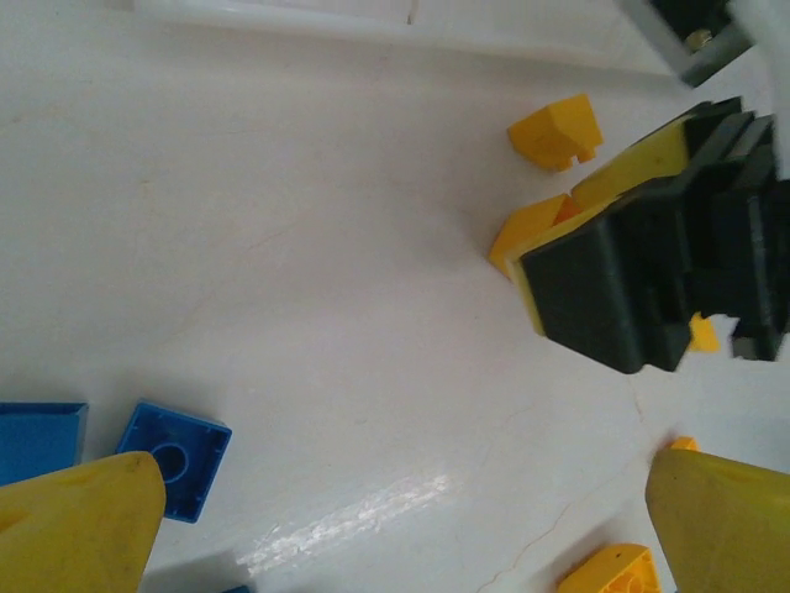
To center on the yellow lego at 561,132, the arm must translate right.
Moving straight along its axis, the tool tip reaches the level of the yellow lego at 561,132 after 187 millimeters.
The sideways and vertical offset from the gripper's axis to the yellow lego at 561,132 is 81 millimeters right and 40 millimeters up.
